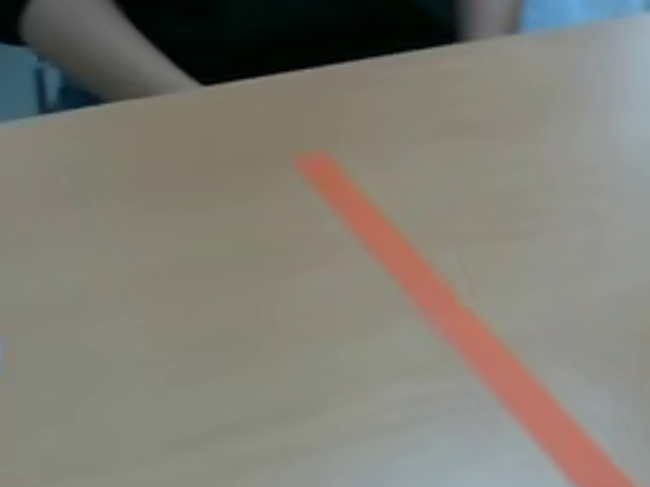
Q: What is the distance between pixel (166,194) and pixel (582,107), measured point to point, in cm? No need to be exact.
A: Looks like 23cm.
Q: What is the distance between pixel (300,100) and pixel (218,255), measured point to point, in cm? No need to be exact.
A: Looks like 14cm.
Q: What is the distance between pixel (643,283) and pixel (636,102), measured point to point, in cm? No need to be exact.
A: Looks like 16cm.
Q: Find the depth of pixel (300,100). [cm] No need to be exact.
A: Maybe 53cm.
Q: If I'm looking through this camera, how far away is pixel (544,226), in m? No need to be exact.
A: Close to 0.45m.
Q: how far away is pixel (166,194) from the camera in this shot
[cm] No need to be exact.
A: About 46cm from the camera.
